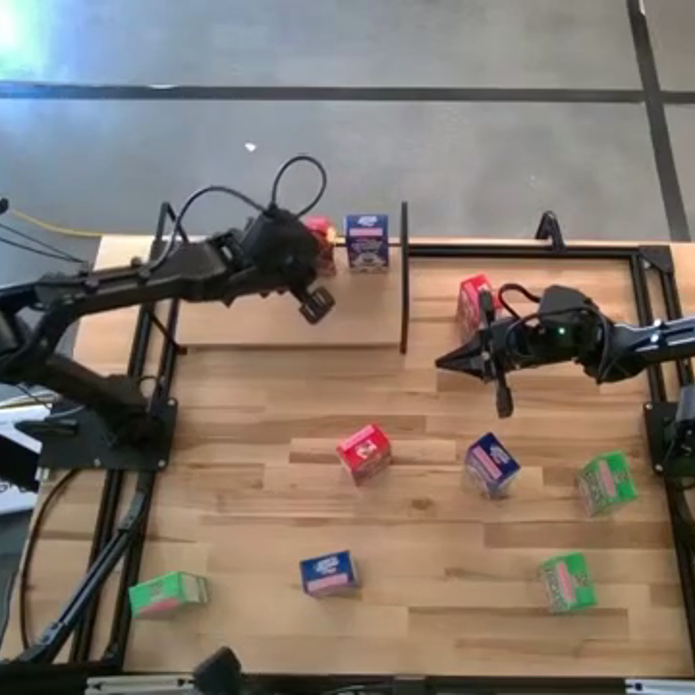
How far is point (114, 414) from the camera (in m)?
0.897
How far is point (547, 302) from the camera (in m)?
0.811
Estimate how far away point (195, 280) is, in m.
0.772
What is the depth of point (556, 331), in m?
0.817
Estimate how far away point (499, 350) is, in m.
0.826
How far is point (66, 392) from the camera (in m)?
0.807
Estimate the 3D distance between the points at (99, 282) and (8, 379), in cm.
14.5
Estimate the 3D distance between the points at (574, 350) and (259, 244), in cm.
45.9
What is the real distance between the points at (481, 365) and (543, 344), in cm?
9.2
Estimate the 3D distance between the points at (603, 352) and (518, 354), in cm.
12.4
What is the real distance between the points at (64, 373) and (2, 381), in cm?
9.1
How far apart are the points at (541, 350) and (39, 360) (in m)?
0.633
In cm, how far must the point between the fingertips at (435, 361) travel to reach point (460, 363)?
3.9
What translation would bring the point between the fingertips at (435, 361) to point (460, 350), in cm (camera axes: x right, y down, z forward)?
3.6, -1.7, -1.2
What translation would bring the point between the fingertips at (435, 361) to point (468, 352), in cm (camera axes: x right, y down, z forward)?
4.8, -1.4, -0.8
